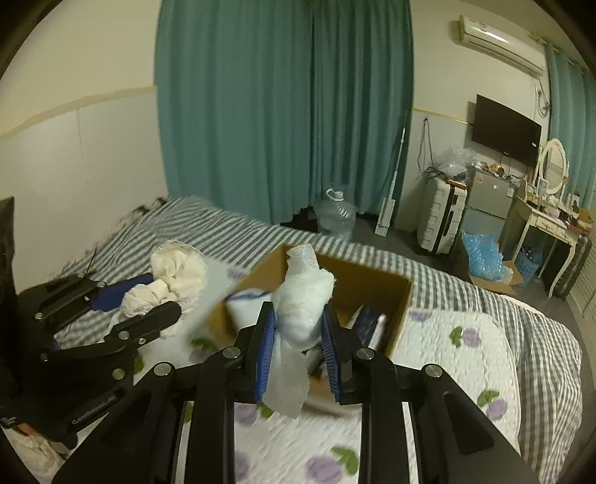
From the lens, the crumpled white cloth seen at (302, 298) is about 11 cm away.
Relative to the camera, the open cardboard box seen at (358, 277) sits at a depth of 34 cm.
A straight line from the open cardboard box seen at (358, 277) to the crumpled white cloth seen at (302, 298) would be 25 cm long.
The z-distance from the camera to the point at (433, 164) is 164 cm.
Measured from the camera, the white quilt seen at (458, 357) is 28 cm away.
